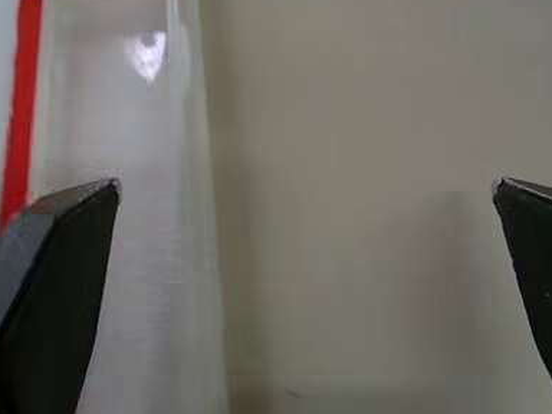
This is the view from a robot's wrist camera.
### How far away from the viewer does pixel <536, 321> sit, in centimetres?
8.9

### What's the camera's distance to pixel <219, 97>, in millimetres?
128

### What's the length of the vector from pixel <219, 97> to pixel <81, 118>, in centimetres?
3.3

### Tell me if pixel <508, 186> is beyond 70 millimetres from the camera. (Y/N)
Y

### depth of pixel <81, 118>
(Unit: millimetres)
131

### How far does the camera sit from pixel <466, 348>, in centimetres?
10.1

